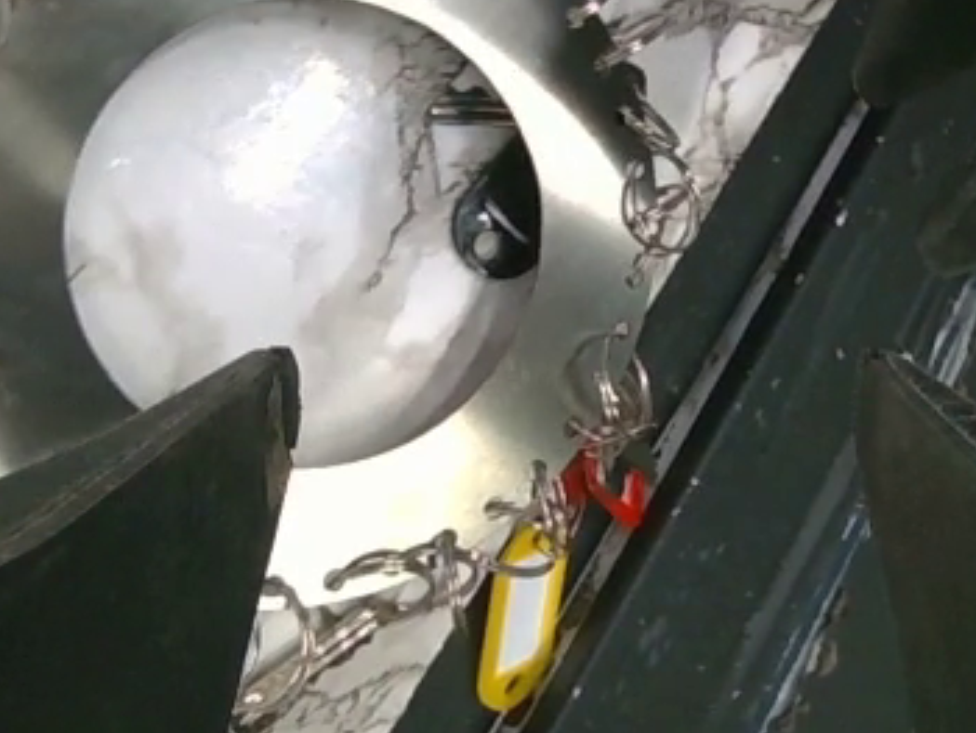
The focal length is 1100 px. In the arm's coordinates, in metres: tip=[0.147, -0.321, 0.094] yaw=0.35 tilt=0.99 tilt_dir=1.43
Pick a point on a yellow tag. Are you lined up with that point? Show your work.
Yellow tag: at (528, 603)
Spot straight below the gripper: (346, 322)
Error right in the picture ≈ 0.046 m
Error up in the picture ≈ -0.069 m
Picture right, in the arm's axes = (cos(yaw), sin(yaw)) = (cos(0.35), sin(0.35)) = (0.939, 0.343)
Picture up, in the arm's axes = (-sin(yaw), cos(yaw)) = (-0.343, 0.939)
Move = error right × picture right + error up × picture up = 0.046 × (0.939, 0.343) + (-0.069) × (-0.343, 0.939) = (0.067, -0.049) m
New position = tip + move = (0.147, -0.321) + (0.067, -0.049) = (0.214, -0.370) m
Length of the move = √(0.067² + (-0.049)²) = 0.083 m
Lined up (within 0.02 m)? 0.083 ≥ 0.02, so no
